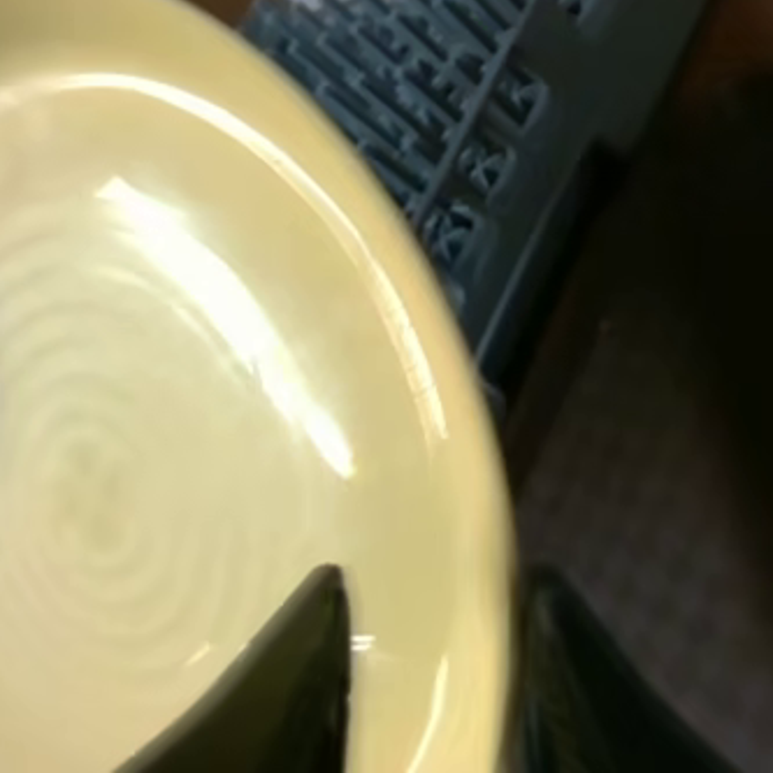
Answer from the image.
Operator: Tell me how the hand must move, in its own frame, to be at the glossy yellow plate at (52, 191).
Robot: left by 66 millimeters, up by 42 millimeters and forward by 60 millimeters
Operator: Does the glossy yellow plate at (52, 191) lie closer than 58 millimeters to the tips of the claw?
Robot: no
